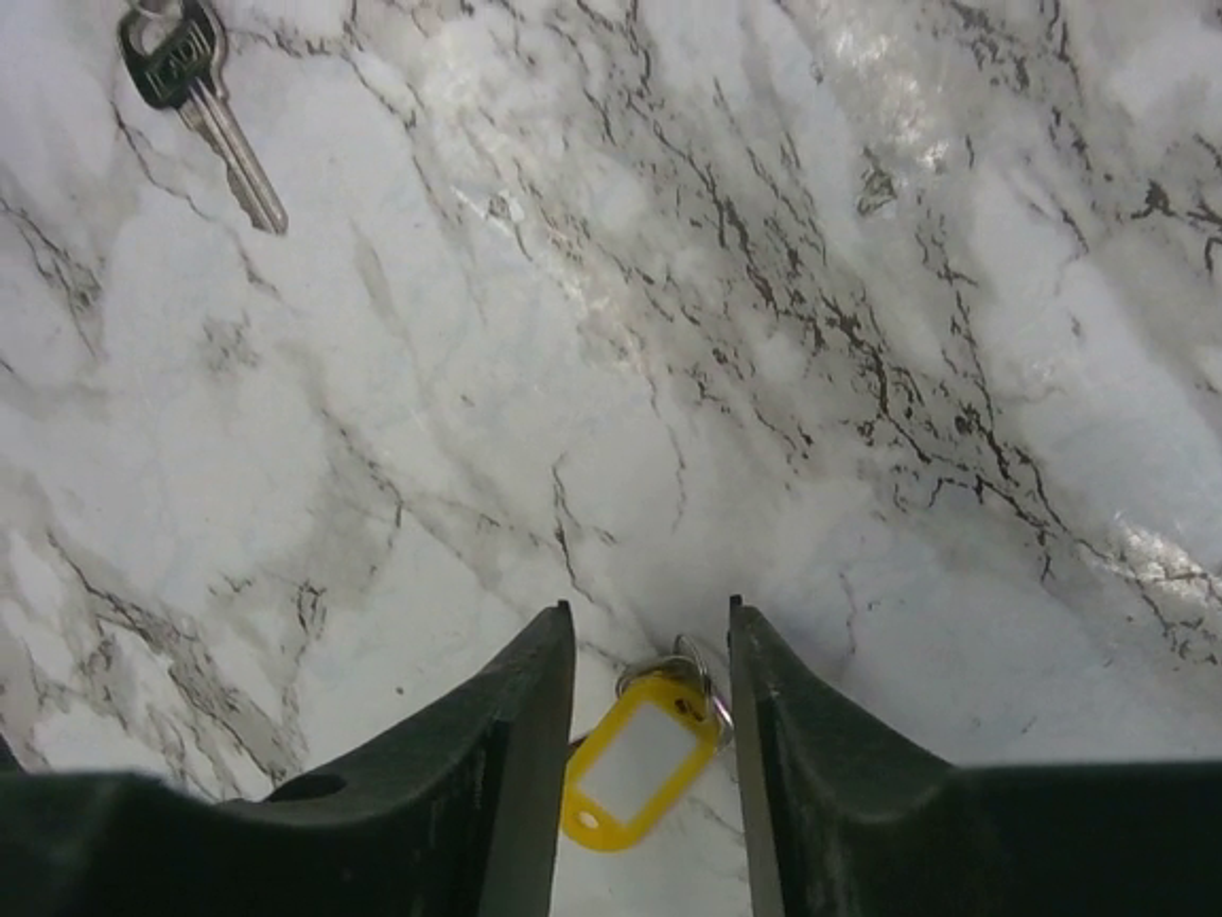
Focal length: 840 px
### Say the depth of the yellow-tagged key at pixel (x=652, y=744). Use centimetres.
17.5 cm

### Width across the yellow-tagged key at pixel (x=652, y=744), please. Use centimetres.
2.2 cm

